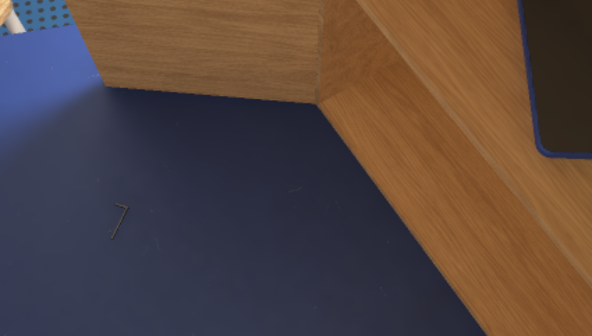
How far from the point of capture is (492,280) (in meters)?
0.691

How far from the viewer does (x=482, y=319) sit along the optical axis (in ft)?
2.211

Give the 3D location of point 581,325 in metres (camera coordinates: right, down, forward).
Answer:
(0.293, 0.162, 0.670)

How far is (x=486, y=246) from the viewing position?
70.7 centimetres

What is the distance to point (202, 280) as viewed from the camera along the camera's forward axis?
705 millimetres

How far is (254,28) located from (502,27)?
9.81 inches

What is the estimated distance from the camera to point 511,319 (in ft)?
2.210

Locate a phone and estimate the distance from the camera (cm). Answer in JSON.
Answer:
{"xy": [574, 75], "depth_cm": 50.4}

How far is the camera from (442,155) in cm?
75.3

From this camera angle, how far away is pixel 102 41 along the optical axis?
2.356ft

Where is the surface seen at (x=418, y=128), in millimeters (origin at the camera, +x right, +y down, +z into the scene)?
(142, -45, 768)

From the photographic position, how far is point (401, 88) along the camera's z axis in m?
0.791
